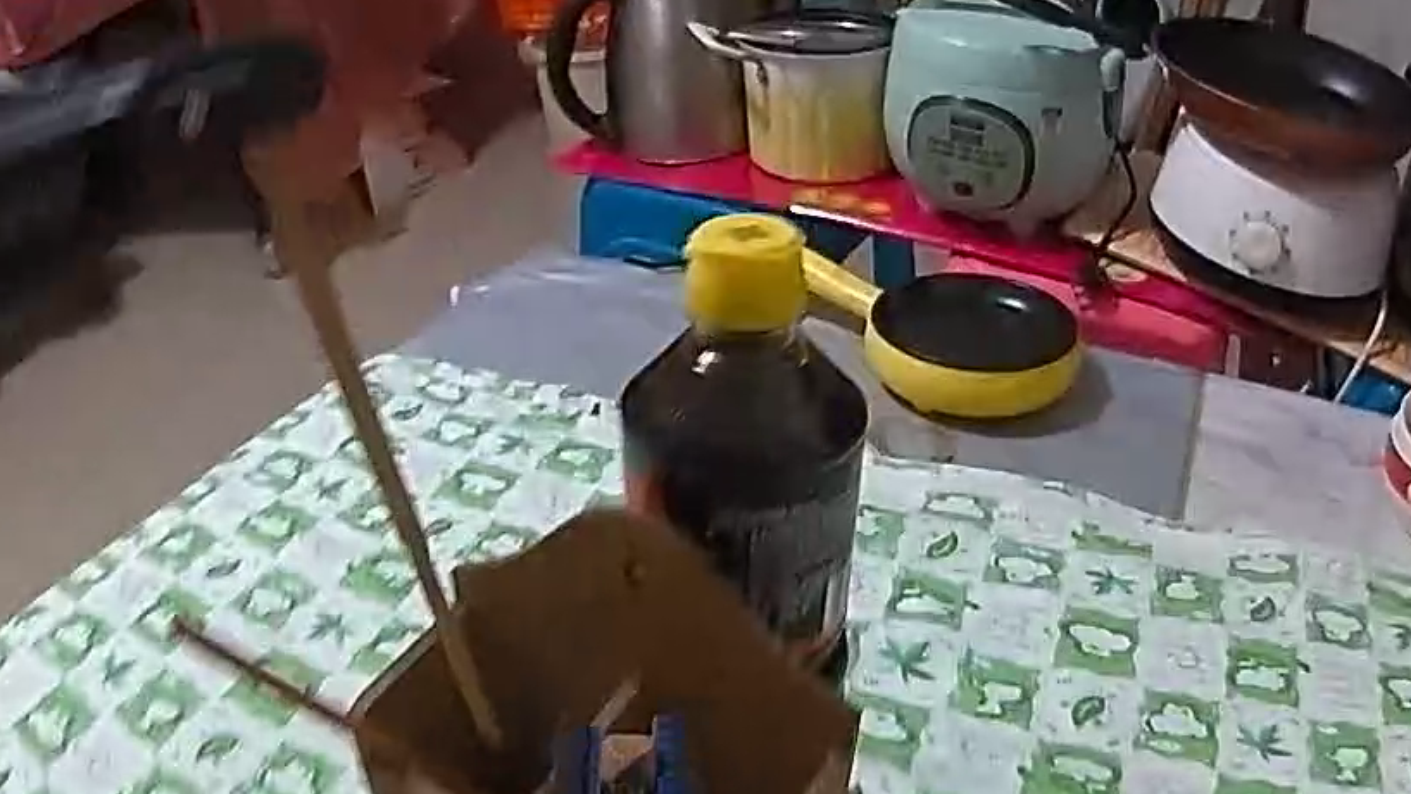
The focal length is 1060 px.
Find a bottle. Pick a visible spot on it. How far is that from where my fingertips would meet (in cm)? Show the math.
Where the fingertips would meet: pixel (640, 769), depth ~ 12.9 cm
Bottle: pixel (739, 435), depth ~ 29.6 cm
Ahead = object depth - fingertip depth = 29.6 - 12.9 = 16.7 cm
Right of the fingertips ~ 2.9 cm
Down from the fingertips ~ -4.8 cm
Distance = sqrt(ahead**2 + right**2 + down**2) = sqrt(16.7**2 + 2.9**2 + (-4.8)**2) = 17.6 cm
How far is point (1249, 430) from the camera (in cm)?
65.0
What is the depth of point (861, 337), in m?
0.794
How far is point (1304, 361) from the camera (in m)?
0.759
